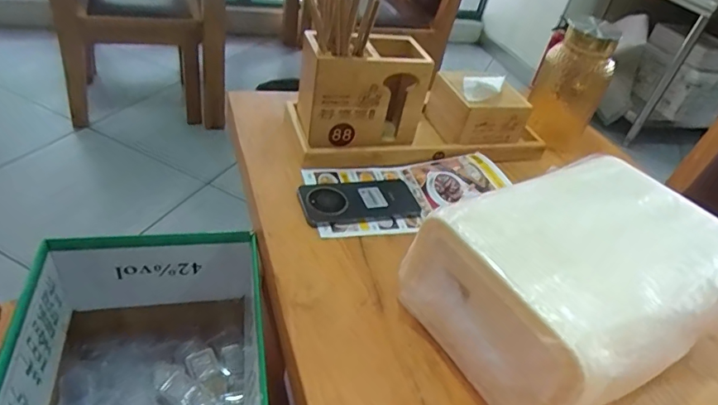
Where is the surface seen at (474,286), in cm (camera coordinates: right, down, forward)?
(10.4, 7.6, 43.0)

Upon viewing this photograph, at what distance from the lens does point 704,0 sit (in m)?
2.28

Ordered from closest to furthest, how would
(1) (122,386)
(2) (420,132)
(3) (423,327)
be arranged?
(3) (423,327)
(1) (122,386)
(2) (420,132)

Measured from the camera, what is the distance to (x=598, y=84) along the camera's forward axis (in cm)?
81.5

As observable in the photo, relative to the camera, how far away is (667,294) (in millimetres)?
421

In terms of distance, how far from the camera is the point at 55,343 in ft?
1.85

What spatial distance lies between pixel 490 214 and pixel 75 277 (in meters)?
0.51

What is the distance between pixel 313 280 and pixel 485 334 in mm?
196

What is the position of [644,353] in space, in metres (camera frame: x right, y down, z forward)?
(0.230, 0.121, 0.385)

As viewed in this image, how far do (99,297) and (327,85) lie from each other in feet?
1.35

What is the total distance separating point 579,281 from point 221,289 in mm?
474

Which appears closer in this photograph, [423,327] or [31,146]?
[423,327]

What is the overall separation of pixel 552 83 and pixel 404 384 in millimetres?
612

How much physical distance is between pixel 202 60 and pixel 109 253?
4.383 feet

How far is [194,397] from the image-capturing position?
2.147 feet

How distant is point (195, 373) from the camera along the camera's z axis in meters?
0.69

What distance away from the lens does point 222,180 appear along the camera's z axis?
1750 millimetres

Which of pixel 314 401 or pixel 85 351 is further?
pixel 85 351

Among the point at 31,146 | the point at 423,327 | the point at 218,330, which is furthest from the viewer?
the point at 31,146

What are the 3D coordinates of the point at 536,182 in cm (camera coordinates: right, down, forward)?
(19.3, -2.2, 52.2)

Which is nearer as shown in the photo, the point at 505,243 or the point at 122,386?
the point at 505,243

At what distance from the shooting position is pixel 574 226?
0.47 m

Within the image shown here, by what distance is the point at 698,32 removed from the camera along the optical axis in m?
2.35
